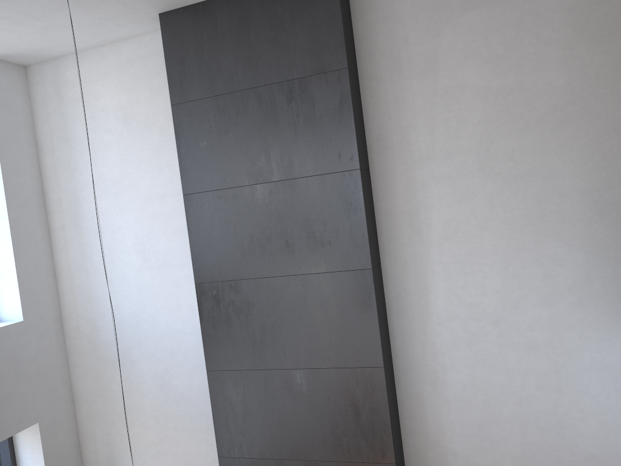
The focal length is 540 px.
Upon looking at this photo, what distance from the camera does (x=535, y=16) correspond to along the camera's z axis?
12.3ft

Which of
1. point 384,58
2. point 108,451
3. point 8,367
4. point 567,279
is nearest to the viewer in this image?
point 567,279

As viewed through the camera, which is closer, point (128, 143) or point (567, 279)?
point (567, 279)

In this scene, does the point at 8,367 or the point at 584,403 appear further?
the point at 8,367

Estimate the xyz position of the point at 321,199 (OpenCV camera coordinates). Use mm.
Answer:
(84, -252, 4022)

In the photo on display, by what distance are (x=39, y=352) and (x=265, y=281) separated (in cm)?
244

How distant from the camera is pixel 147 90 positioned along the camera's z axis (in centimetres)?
481

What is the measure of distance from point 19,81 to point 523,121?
4540 mm

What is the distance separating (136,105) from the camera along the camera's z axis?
4857mm

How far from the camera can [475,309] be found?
4037 mm

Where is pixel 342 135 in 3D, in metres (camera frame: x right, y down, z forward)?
(0.24, -0.71, 3.93)

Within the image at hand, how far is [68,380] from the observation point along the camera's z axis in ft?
17.5

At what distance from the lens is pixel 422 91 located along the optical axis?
404 cm

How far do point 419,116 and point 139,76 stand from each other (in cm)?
254

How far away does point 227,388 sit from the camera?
441 centimetres

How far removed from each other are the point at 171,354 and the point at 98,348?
825 mm

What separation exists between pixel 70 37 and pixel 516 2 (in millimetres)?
3608

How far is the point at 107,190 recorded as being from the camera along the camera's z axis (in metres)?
5.03

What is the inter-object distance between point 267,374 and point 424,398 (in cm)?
125

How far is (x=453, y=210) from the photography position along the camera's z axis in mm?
4033

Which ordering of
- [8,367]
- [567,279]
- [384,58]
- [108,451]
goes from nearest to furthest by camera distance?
1. [567,279]
2. [384,58]
3. [8,367]
4. [108,451]

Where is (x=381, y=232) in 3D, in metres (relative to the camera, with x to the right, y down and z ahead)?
(0.56, -0.01, 4.22)

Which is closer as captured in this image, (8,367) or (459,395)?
(459,395)
